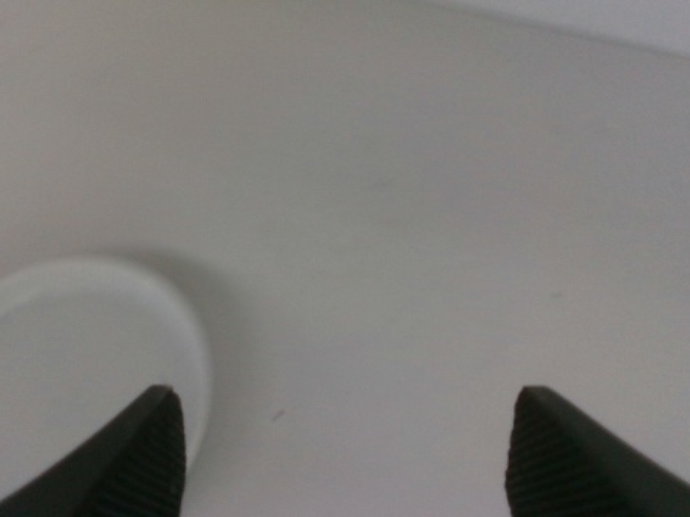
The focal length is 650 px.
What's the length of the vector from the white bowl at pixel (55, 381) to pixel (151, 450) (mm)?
339

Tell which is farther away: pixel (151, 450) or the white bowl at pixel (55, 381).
white bowl at pixel (55, 381)

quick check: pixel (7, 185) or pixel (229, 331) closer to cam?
pixel (229, 331)

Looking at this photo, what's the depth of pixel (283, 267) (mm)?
431

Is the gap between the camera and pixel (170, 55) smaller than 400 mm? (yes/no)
no

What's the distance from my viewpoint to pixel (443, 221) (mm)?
442

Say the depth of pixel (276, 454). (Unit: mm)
375

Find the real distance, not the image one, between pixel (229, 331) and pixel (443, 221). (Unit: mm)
160

